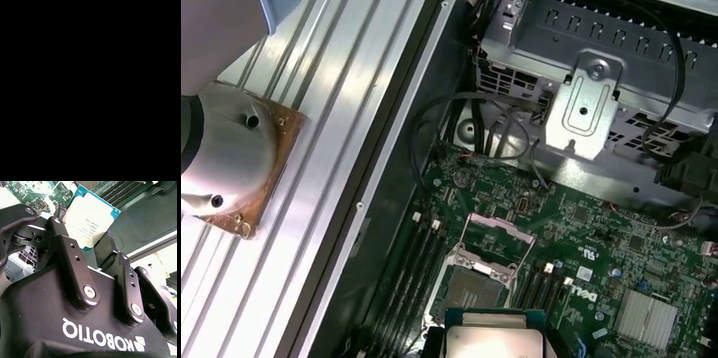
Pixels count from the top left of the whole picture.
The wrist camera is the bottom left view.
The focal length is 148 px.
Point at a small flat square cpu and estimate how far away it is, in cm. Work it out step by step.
Position in the image: (91, 221)
Edges: (67, 207), (104, 232)
Size in the image = sqrt((104 - 67)^2 + (232 - 207)^2) = 45 px
Physical size ≈ 4.1 cm
Depth = focal length * physical size / size in the image = 148 * 4.1 / 45 = 13.5 cm
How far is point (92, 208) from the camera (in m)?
0.12
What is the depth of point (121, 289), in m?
0.08
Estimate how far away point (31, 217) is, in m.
0.09
